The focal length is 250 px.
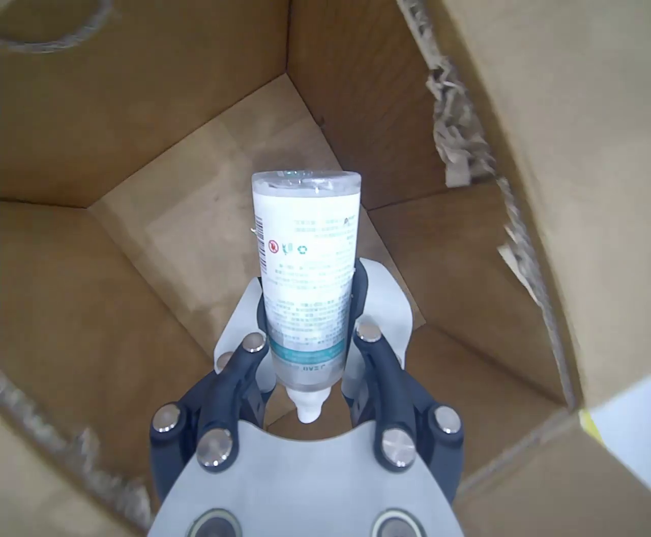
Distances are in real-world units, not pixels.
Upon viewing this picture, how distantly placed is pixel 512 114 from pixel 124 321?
26.5 cm

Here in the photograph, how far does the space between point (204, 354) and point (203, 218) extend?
0.447ft

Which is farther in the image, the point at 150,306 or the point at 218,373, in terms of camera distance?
the point at 150,306

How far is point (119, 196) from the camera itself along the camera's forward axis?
0.693 ft

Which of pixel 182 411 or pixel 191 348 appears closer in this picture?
pixel 182 411

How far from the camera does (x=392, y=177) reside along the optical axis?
0.17 meters

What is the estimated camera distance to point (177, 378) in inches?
7.94

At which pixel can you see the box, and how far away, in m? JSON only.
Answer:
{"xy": [168, 229], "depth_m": 0.223}

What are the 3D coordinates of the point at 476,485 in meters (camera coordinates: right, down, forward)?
(0.086, 0.123, 0.134)

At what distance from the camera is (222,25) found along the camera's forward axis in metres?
0.13

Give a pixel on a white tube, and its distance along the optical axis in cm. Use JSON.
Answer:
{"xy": [306, 255], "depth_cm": 8.5}

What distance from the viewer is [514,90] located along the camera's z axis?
8.4 cm

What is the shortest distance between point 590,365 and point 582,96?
12.9 cm

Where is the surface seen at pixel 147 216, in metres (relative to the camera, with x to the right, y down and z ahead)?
(-0.161, -0.046, 0.218)

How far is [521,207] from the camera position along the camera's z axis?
0.10m

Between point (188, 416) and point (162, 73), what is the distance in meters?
0.18

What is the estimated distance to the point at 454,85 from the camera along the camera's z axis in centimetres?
8.6

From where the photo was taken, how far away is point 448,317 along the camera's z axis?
0.688ft

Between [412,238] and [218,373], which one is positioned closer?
[218,373]
